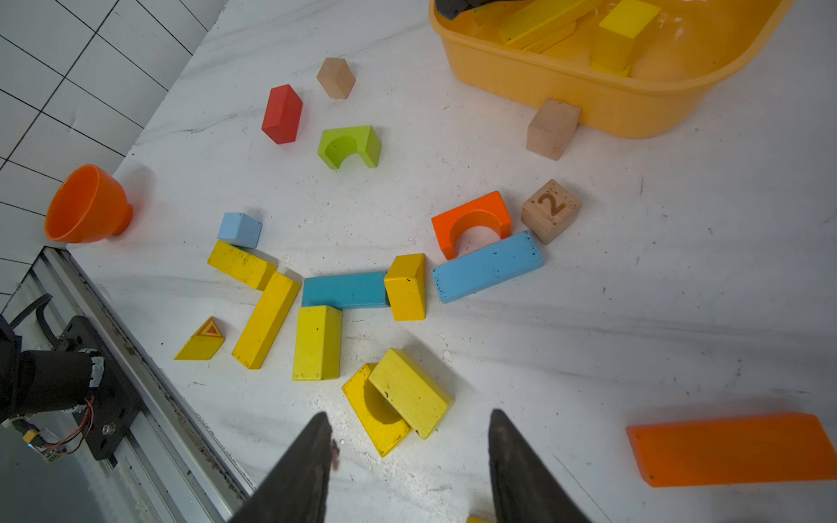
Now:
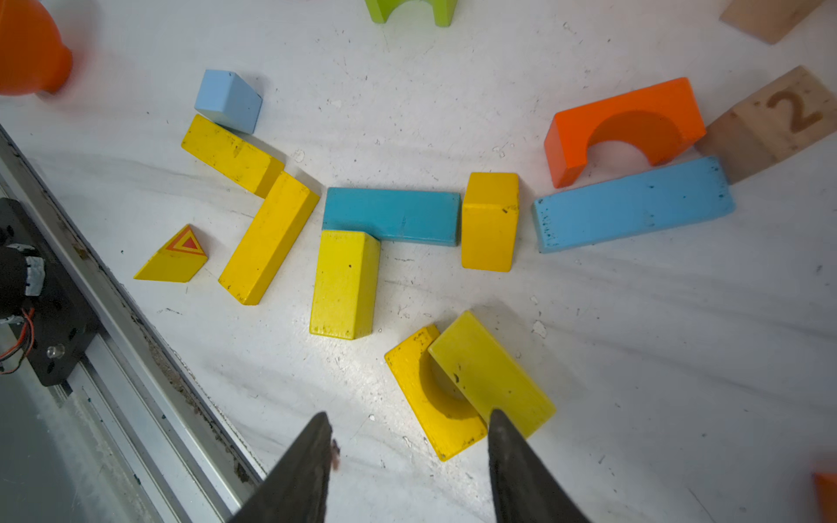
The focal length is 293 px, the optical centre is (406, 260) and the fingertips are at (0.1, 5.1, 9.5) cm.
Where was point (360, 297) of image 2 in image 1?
[325, 349]
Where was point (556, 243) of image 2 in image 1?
[446, 296]
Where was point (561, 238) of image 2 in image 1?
[448, 292]
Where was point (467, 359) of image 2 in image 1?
[393, 380]
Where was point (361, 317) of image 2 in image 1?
[327, 363]
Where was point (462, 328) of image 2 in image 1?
[388, 359]
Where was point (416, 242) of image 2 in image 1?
[364, 307]
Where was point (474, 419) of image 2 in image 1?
[400, 422]
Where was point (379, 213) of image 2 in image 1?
[337, 291]
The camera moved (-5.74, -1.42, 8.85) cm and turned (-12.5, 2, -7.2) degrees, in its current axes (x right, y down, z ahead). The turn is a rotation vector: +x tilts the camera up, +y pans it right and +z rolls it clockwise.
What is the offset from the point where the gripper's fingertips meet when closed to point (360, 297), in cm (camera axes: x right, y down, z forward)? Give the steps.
In image 1: (325, 349)
Lens distortion: small
With the camera's turn undone = (325, 349) rotated by (12.5, -2, 7.2) degrees = (311, 272)
Shift in x = 311 - 360 = -49 px
Pixels from centre = 311 - 406 = -95 px
Depth = (focal length * move right - pixels from centre * move ahead) / shift = (293 * (-5.74) - (-95) * 8.85) / (-49) = (-1681.82 - (-840.75)) / (-49) = -841.07 / (-49) = 17.2 cm
Right of the camera ~ -2.7 cm
Down from the camera ~ 2.0 cm
From the fingertips = (right, down, depth) - fingertips = (-2.7, 2.0, 17.2) - (0.1, 5.1, 9.5) = (-2.8, -3.1, 7.7) cm
Between the fingers? no
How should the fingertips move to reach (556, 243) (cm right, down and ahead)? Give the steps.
In image 1: (446, 296)
Lens distortion: small
With the camera's turn undone = (446, 296) rotated by (12.5, -2, 7.2) degrees = (435, 236)
Shift in x = 435 - 556 = -121 px
Pixels from centre = 435 - 406 = 29 px
Depth = (focal length * move right - pixels from centre * move ahead) / shift = (293 * (-5.74) - 29 * 8.85) / (-121) = (-1681.82 - 256.65) / (-121) = -1938.47 / (-121) = 16.0 cm
Right of the camera = (x - centre x) * depth / focal length = (556 - 406) * 16.0 / 293 = 8.2 cm
Down from the camera = (y - centre y) * depth / focal length = (243 - 260) * 16.0 / 293 = -0.9 cm
From the fingertips = (right, down, depth) - fingertips = (8.2, -0.9, 16.0) - (0.1, 5.1, 9.5) = (8.1, -6.0, 6.5) cm
Between the fingers? no
